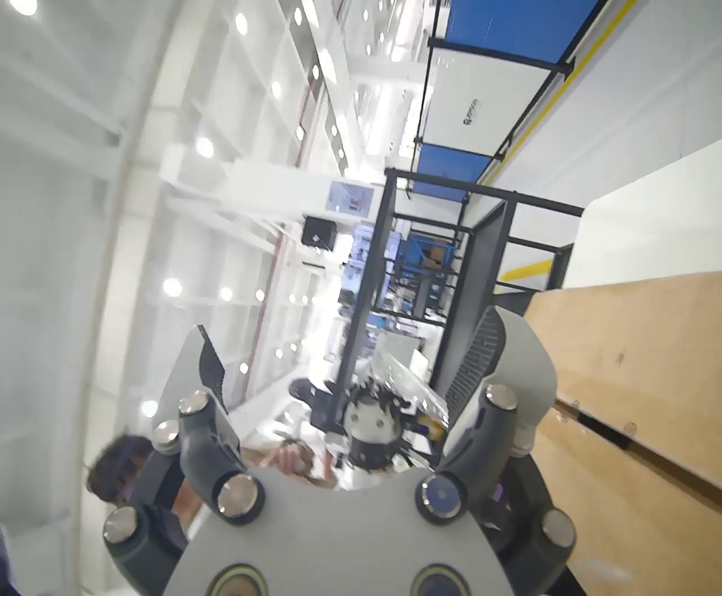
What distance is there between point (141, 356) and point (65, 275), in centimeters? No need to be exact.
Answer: 118
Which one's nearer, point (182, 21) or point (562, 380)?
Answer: point (562, 380)
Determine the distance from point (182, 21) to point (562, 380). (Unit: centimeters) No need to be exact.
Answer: 509
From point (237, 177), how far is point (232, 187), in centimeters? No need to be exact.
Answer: 15
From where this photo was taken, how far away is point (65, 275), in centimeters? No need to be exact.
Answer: 268
